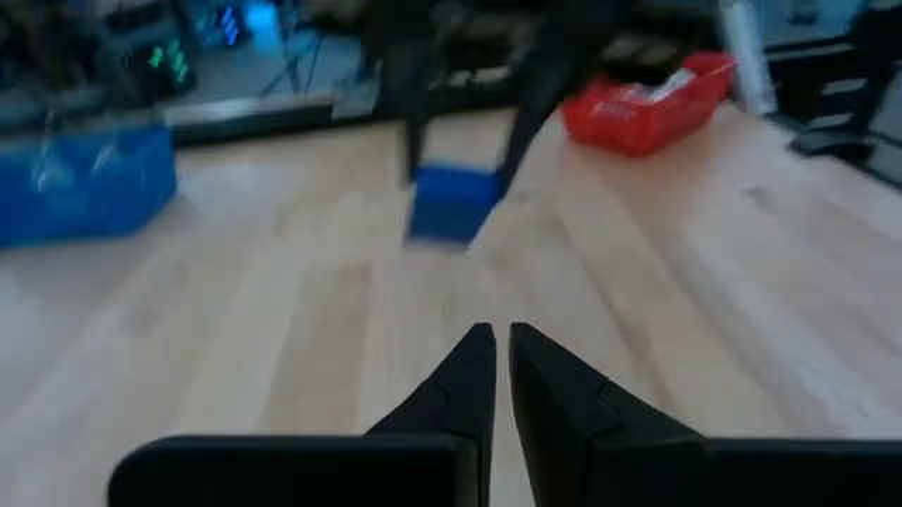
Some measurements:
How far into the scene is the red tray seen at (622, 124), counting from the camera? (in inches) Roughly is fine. 16 inches
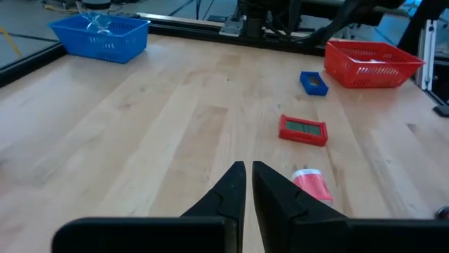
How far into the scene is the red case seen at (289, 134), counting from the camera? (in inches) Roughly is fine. 12 inches
